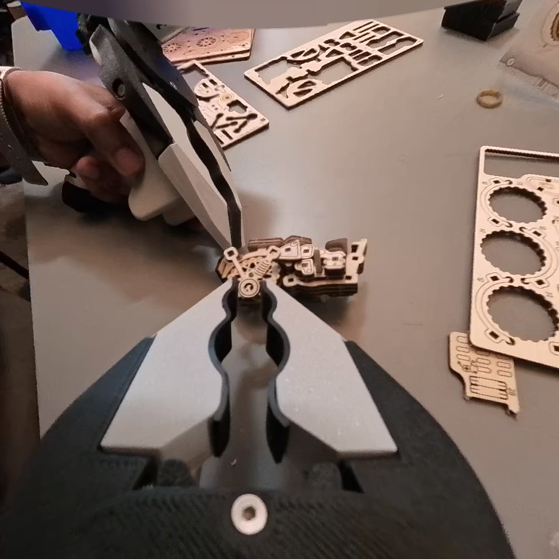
How far off is point <376, 267> from whoever took this picture? Tell me briefly.
201 millimeters.
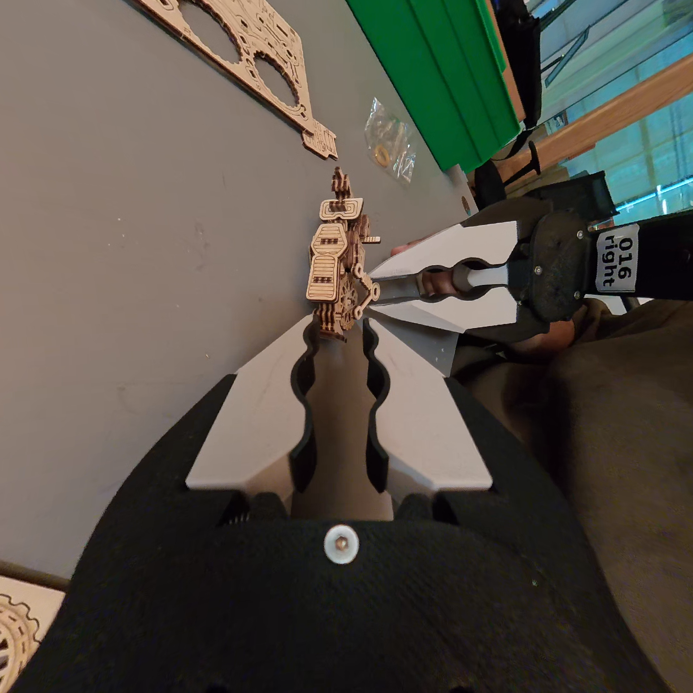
How far off is point <399, 240> from whoever took this picture? Tell me briefly.
275 millimeters.
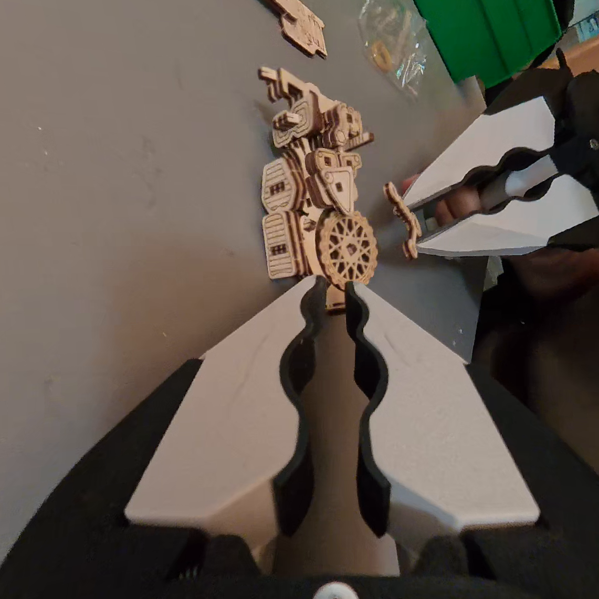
How far off is point <400, 367> from whoever took this picture? Tell me briefly.
92 millimeters.
